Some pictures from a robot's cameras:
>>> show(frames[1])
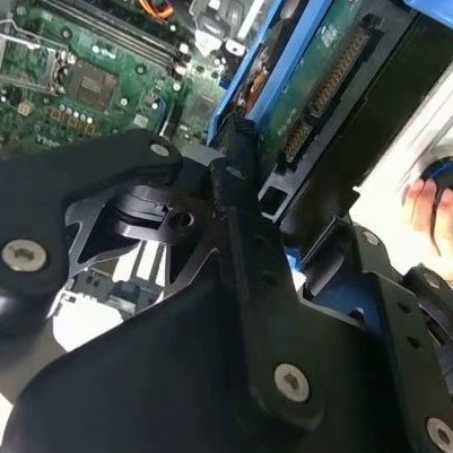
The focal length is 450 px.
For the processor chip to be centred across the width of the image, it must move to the right.
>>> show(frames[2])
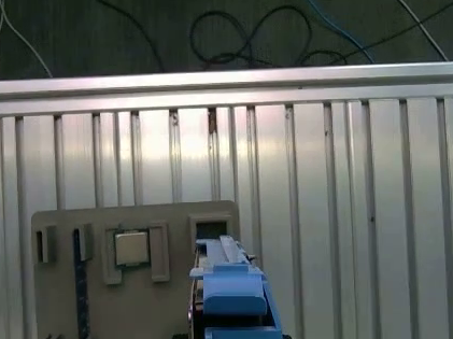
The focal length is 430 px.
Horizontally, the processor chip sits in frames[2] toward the left.
